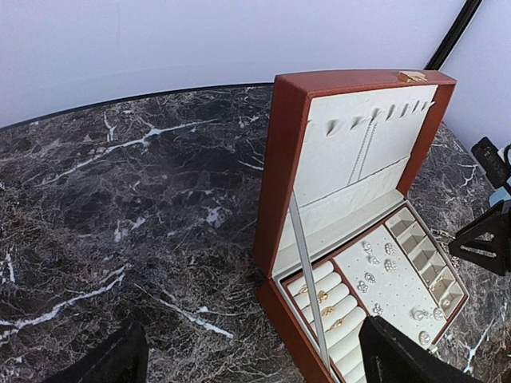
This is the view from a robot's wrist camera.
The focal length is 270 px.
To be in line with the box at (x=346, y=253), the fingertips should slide 97 millimetres right.
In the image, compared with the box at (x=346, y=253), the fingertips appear lower.
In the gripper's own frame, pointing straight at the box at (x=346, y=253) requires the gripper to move down.
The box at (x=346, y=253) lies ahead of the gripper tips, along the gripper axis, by 154 millimetres.
